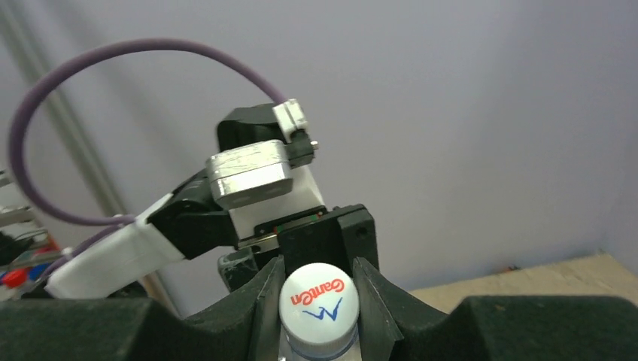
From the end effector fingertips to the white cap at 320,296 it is 3.3 cm.
